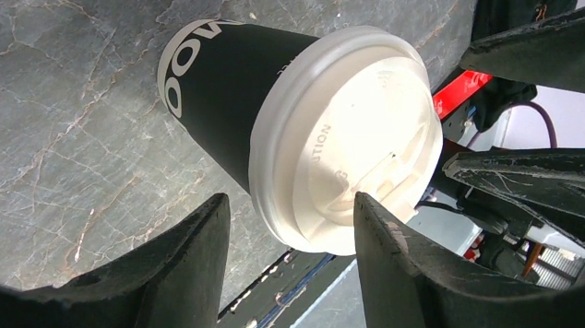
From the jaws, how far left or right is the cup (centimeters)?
0.5 centimeters to the right
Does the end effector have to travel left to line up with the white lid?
no
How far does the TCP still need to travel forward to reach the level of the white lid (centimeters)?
~0.5 centimeters
